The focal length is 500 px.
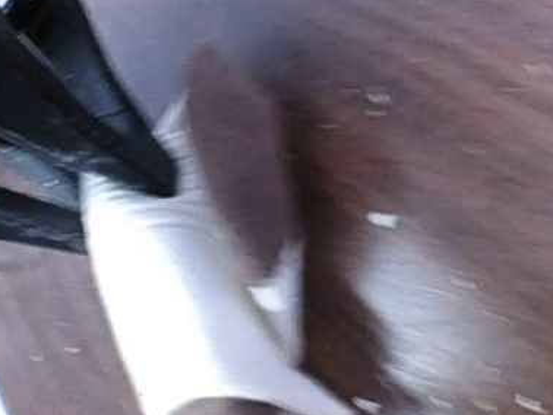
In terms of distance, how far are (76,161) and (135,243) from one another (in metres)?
0.023

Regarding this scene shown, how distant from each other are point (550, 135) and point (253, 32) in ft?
0.279

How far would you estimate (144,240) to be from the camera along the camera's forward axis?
0.111 m

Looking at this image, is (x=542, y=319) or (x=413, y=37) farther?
(x=413, y=37)

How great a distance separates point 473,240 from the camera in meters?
0.094

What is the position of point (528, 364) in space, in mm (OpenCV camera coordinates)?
(48, 31, 84)

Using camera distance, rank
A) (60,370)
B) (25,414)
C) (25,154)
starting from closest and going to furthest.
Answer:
(25,154) < (60,370) < (25,414)

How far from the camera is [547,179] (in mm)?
86

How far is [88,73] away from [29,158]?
32 mm

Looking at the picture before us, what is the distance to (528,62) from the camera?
0.090 metres

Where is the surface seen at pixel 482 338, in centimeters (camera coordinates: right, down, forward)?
(4.1, 2.6, 9.1)

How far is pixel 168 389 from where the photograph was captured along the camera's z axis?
0.317 ft

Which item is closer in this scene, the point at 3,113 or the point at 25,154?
the point at 3,113

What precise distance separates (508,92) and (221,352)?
7.9 cm

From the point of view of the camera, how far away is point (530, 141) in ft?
0.291

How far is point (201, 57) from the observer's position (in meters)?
0.143

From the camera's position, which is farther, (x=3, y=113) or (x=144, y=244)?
(x=144, y=244)

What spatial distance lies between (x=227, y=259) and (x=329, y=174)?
0.101 ft

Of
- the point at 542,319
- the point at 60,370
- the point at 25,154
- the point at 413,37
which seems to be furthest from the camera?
the point at 60,370

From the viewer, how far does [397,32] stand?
109 mm

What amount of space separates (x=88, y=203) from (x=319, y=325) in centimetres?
6.4

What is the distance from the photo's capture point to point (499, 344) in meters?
0.088

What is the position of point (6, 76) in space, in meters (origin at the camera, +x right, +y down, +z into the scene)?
(-0.052, -0.025, 0.083)
